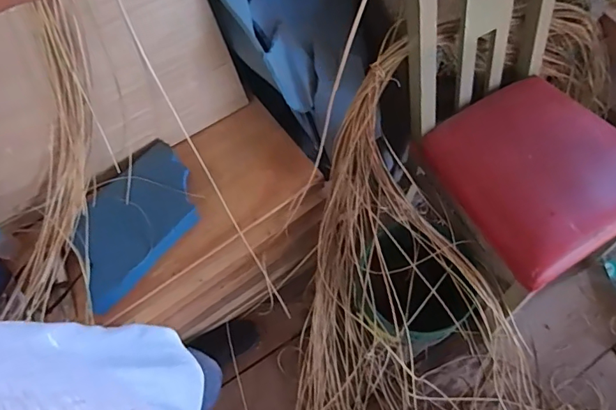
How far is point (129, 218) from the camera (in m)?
1.054
